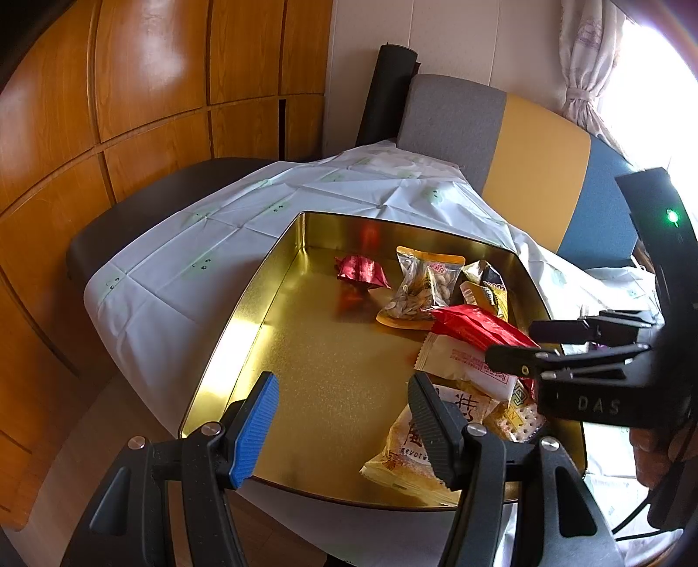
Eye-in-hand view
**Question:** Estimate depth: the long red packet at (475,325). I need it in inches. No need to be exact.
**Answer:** 7

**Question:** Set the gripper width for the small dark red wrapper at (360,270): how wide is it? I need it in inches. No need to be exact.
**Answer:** 2

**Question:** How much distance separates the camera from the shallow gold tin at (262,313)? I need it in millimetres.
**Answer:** 243

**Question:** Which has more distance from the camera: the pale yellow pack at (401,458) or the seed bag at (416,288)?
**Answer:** seed bag

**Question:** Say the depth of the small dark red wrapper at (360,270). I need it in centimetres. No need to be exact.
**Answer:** 27

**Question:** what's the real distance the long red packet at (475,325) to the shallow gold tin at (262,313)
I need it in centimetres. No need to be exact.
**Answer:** 18

